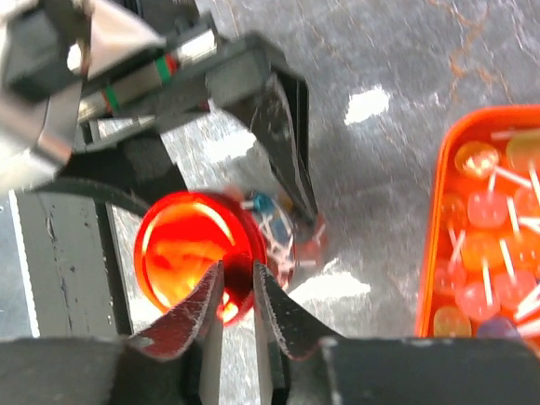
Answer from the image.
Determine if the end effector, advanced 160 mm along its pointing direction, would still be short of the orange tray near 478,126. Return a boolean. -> false
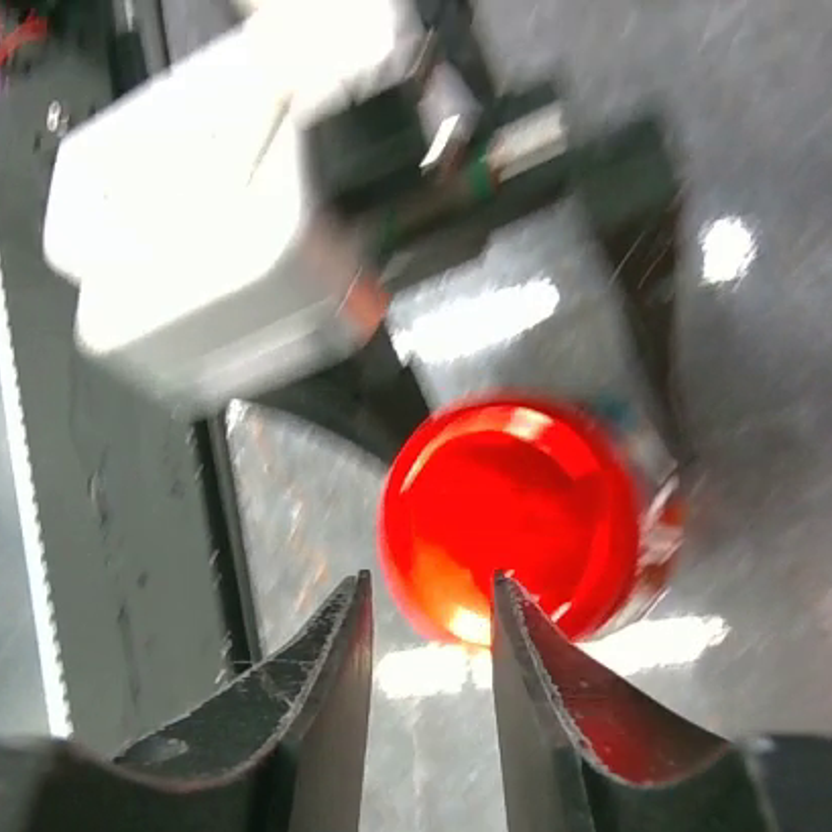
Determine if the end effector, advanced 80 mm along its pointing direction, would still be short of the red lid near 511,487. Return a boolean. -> false
